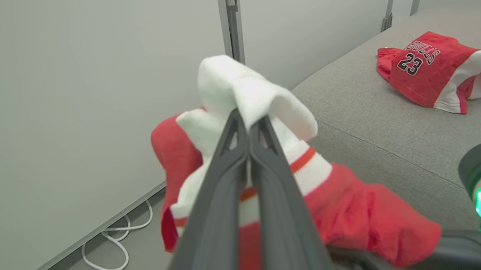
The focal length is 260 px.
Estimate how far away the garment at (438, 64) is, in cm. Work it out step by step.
True size ≈ 12.4 cm
Edges: (428, 107), (446, 36)
Apparent size = √((446 - 428)² + (107 - 36)²) = 73 px
Distance from the camera = focal length × true size / apparent size = 260 × 12.4 / 73 = 44.2 cm
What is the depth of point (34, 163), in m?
0.492
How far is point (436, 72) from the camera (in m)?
0.415
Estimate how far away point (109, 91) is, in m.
0.552
